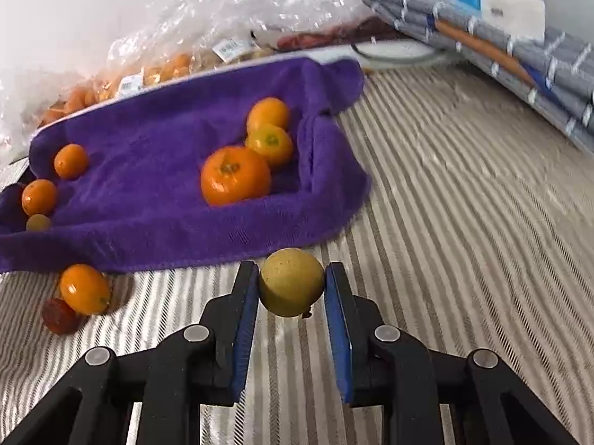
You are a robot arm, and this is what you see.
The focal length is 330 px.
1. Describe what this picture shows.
A black two-fingered gripper holds a small round yellowish-brown object above a striped cloth, near a cloth-lined container with several orange fruits in and beside it.
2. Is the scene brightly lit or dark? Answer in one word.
Bright
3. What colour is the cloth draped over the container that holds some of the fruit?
Purple
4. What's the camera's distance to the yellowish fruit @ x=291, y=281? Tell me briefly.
Its depth is about 0.109 metres.
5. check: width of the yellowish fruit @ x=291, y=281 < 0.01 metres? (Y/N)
N
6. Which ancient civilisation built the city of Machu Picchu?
The Inca built Machu Picchu.
